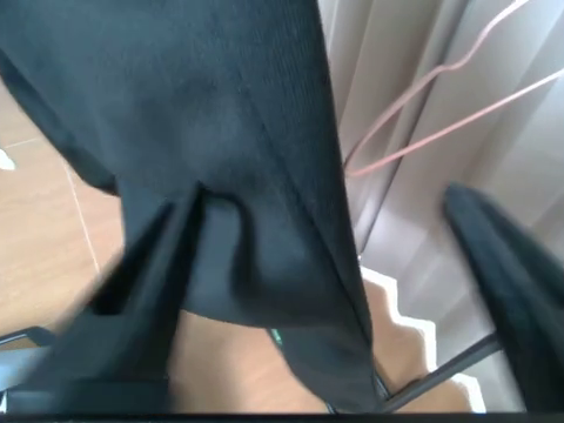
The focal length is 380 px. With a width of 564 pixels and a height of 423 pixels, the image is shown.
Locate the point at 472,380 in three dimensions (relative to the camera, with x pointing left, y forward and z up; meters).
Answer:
(-0.514, 0.983, -0.453)

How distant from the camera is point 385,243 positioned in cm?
109.9

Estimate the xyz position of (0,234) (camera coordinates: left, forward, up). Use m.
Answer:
(0.873, 1.202, -0.072)

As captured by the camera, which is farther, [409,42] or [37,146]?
[37,146]

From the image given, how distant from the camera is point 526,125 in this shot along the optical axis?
58.2 centimetres

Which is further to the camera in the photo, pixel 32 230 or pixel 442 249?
pixel 32 230

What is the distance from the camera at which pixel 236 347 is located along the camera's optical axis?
1053mm

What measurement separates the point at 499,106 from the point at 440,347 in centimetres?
69.4

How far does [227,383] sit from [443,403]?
1.898 feet

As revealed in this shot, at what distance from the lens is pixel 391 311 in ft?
3.691

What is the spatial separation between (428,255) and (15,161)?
142.8 centimetres

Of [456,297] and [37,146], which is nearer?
[456,297]

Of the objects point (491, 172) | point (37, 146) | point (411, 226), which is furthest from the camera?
point (37, 146)

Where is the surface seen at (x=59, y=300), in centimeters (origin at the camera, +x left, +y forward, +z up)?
(63.3, 109.9, -25.4)

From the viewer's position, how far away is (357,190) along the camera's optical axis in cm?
111.4

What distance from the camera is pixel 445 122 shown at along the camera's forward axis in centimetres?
73.7

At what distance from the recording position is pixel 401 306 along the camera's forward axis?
1097mm

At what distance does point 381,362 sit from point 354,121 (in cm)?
66.5

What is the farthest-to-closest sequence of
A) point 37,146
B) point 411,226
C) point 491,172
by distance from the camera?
point 37,146 > point 411,226 > point 491,172

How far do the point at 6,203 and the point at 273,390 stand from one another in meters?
1.049

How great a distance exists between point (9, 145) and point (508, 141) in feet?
5.292

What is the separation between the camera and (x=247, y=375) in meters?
1.010

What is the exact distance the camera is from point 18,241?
3.912ft
